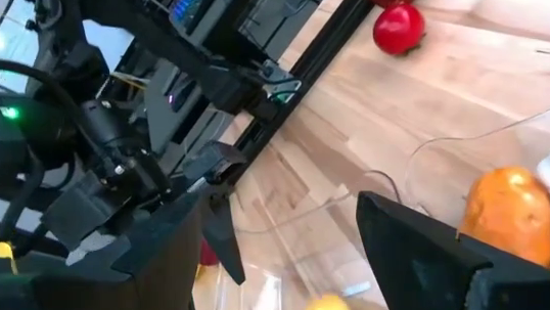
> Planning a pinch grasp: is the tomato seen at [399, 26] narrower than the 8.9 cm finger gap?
Yep.
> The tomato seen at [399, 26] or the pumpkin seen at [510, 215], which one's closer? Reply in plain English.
I'd say the pumpkin.
